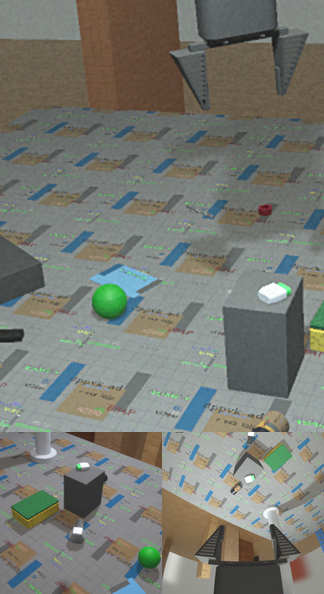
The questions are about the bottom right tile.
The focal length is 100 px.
Say whether the bolt located at (250, 437) is less than 20 inches from the pincer tips.
yep
L/R offset to the sponge located at (277, 457) from the tips? Roughly is fine. Use a full sentence.
The lateral shift required before the jaws line up with the sponge located at (277, 457) is 4 inches to the right.
I want to know the distance between the gripper fingertips and the plug located at (249, 478). Roughly is fine. Use a full sentence.
Distance from the claw tips to the plug located at (249, 478) is estimated at 7 inches.
Would the gripper have to move left or right to meet the battery located at (236, 489)? Use a full sentence.
For alignment with the battery located at (236, 489), the direction of travel is left.
